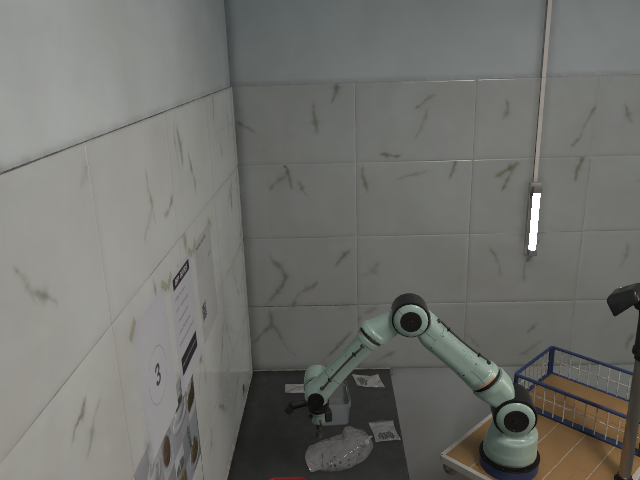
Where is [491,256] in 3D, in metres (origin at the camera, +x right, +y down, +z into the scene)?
(0.694, 0.067, 2.416)

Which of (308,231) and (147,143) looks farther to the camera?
(308,231)

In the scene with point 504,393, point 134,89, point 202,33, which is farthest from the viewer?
point 202,33

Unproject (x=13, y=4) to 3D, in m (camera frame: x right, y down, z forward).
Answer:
(-0.369, -0.283, 0.718)

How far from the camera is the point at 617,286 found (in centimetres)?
244.6

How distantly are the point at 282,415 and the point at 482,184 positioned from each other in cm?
117.8

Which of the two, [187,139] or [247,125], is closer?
[187,139]

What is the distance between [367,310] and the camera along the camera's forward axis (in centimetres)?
249.8

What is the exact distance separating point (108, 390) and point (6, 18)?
1.864ft

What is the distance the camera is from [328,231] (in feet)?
7.861

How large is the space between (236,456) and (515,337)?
125.5 cm

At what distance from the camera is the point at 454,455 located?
71.82 inches

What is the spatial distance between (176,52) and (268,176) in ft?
2.951

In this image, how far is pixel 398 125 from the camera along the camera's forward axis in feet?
7.423

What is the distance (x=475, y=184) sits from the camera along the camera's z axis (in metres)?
2.327

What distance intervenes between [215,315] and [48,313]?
1060 mm

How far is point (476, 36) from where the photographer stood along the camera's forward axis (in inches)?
85.40

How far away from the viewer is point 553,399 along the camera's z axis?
6.798ft

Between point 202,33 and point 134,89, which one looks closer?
point 134,89

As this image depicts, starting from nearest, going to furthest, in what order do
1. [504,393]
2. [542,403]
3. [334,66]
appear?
[504,393], [542,403], [334,66]

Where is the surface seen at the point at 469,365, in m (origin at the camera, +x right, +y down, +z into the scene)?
(0.416, 0.349, 1.660)

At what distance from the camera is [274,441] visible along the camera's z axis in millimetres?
2125

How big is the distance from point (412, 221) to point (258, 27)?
0.939 metres
